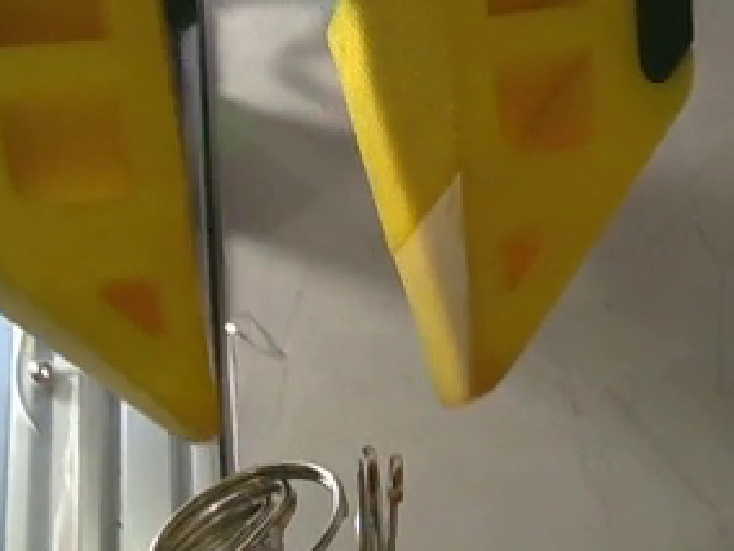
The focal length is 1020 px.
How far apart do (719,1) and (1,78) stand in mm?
539

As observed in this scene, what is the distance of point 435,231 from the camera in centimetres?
10.6

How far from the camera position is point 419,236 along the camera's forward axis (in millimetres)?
111

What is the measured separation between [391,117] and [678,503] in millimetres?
360

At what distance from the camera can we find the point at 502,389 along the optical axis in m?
0.45

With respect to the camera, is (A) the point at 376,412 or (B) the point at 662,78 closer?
(B) the point at 662,78

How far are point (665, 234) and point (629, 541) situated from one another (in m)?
0.15

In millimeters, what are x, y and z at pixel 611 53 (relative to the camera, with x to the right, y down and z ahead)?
(24, -21, 98)

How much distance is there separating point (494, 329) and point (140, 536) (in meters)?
0.35

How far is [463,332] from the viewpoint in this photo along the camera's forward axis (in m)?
0.10

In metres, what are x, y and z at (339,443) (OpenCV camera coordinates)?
(-0.012, 0.072, 0.442)

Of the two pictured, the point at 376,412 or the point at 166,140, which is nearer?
the point at 166,140

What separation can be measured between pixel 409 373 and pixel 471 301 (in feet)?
1.18

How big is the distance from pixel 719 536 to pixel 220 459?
0.21 meters

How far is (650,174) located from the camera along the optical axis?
0.51 meters

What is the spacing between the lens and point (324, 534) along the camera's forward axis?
413 mm

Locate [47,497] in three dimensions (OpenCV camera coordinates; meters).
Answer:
(-0.134, 0.093, 0.428)

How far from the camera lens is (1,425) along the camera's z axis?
44.2 cm

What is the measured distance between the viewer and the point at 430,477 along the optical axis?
1.431ft

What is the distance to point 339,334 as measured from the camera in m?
0.46

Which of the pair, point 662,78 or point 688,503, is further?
point 688,503
